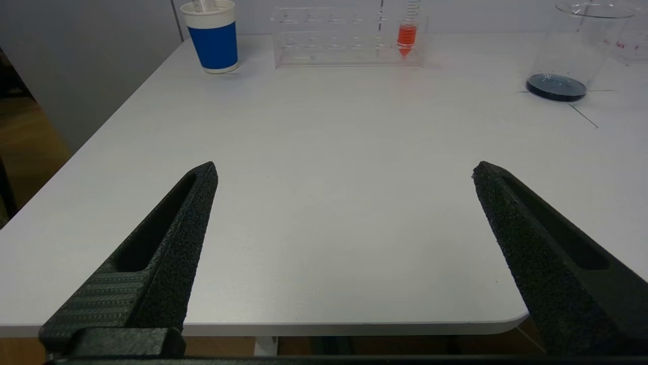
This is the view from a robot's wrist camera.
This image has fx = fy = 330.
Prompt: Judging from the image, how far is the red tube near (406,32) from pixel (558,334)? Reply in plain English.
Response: approx 50.8cm

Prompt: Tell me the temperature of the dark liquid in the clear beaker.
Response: I can't tell the temperature of the dark liquid from a photo.

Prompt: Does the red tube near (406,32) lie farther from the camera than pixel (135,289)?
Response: yes

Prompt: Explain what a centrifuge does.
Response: A centrifuge spins samples very fast so that their parts separate by density.

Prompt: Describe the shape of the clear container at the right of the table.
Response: It is roughly cylindrical, with a round open top.

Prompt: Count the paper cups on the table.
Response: There is one paper cup on the table.

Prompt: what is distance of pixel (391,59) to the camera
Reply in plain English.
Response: I'd say 53.5cm.

